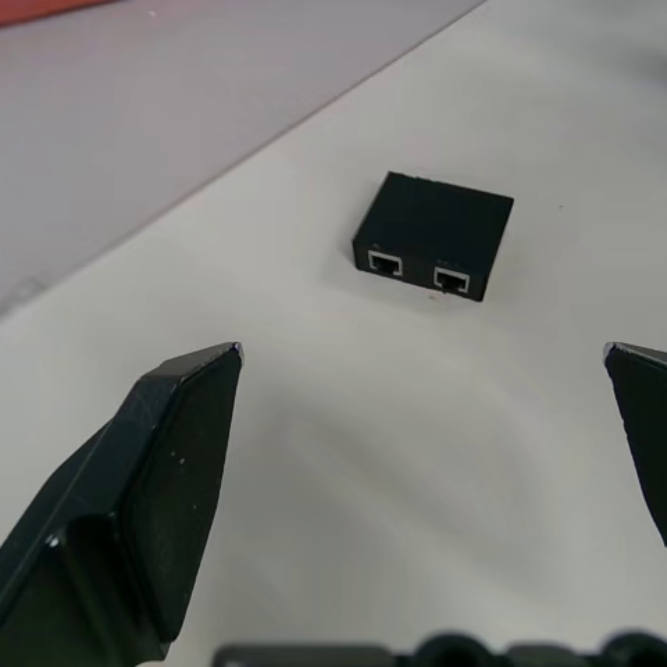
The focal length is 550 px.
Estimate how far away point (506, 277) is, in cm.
22.5
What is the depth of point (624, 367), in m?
0.096
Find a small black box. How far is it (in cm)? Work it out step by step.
Position in the image: (428, 232)
Opposite edges: (365, 216), (497, 250)
Span in pixels = sqrt((497 - 365)^2 + (250 - 216)^2) = 136 px
Physical span ≈ 5.5 cm
Depth = focal length * physical span / span in pixels = 550 * 5.5 / 136 = 22.2 cm
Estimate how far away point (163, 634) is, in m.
0.069
